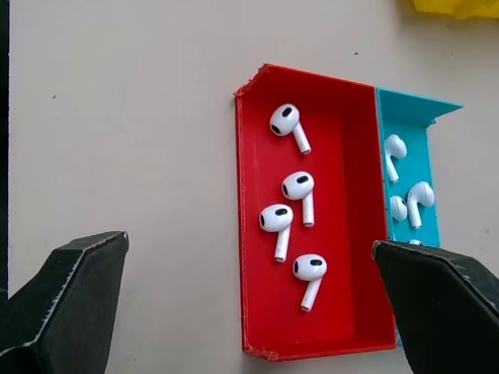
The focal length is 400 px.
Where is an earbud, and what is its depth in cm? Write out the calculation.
Pixel: (284, 120)
Edge pixels: (277, 135), (301, 127)
Size in pixels = sqrt((301 - 277)**2 + (135 - 127)**2) = 25 px
Real size ~ 1.5 cm
Depth = focal length * real size / size in pixels = 400 * 1.5 / 25 = 24.0 cm
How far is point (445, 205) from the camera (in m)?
0.28
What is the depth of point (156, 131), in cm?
21.1
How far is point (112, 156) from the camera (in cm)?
20.0
